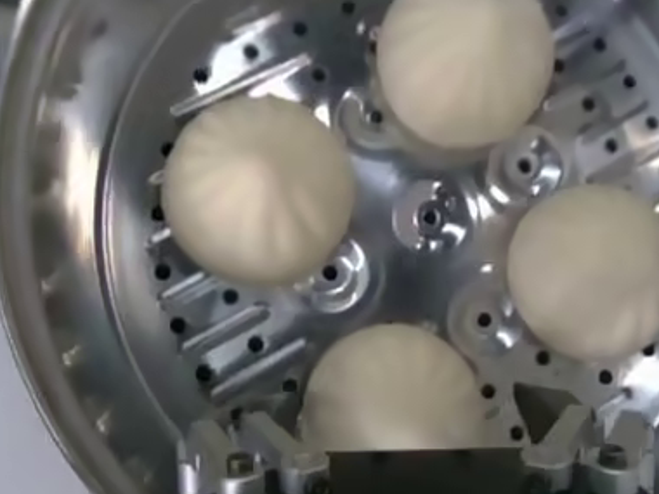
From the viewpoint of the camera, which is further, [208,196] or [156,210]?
[156,210]

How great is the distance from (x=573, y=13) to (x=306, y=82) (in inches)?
5.12

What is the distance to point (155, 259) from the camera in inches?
9.88

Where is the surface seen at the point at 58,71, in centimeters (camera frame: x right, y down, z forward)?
(-8.9, -5.8, 20.3)

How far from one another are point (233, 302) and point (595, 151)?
176 millimetres

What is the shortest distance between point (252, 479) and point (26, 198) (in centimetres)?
11.1

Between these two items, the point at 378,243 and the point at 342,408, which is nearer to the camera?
the point at 342,408

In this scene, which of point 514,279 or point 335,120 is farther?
point 335,120

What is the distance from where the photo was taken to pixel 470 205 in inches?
9.84

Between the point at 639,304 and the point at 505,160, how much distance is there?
8.6 cm

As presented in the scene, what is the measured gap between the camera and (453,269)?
0.815 feet

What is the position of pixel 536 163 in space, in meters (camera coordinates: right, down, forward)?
(0.093, -0.038, 0.250)

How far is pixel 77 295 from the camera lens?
8.26 inches

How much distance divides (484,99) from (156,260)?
5.93 inches

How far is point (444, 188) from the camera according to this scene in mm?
251

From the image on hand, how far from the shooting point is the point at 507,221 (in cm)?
24.9

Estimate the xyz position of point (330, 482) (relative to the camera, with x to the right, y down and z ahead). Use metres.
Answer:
(0.000, 0.063, 0.150)

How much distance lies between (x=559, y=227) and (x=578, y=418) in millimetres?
79

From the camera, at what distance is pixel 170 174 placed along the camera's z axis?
22.1 cm

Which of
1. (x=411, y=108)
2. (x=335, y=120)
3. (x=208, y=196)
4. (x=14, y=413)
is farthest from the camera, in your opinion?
(x=14, y=413)

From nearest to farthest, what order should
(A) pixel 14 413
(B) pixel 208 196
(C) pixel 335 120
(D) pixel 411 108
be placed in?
1. (B) pixel 208 196
2. (D) pixel 411 108
3. (C) pixel 335 120
4. (A) pixel 14 413

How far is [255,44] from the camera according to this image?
0.263m

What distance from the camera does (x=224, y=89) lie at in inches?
10.26
